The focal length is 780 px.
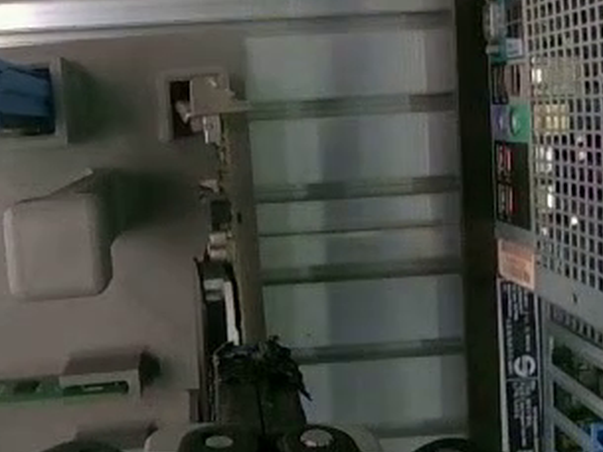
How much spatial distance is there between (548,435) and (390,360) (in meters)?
0.078

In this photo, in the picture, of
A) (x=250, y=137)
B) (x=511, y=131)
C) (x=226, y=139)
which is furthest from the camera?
(x=250, y=137)

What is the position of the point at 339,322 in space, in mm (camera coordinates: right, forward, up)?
(17, 388, -46)

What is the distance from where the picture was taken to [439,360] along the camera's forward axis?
396 mm

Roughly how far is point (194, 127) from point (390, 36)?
11.8 cm

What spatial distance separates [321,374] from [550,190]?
0.143 metres

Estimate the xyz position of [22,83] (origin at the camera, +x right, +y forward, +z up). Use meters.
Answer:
(-0.100, 0.268, 0.051)

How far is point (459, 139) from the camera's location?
367mm

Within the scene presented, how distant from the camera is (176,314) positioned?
371mm

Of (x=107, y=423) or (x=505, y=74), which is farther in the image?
(x=107, y=423)

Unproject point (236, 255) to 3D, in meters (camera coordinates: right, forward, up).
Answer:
(-0.025, 0.295, -0.011)

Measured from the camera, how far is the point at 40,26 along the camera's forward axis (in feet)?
1.148

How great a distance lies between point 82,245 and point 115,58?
15.6cm

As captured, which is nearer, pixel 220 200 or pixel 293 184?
pixel 220 200

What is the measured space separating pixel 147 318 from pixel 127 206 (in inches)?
2.14

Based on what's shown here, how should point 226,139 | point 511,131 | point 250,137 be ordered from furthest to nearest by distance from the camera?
point 250,137
point 511,131
point 226,139

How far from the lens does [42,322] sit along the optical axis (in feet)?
1.189

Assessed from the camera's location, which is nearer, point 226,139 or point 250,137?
point 226,139

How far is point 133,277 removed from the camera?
36.6 centimetres

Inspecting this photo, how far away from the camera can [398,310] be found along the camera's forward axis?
391 millimetres

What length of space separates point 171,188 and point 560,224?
0.554 feet

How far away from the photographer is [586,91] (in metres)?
0.281

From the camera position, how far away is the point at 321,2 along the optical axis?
36.5cm
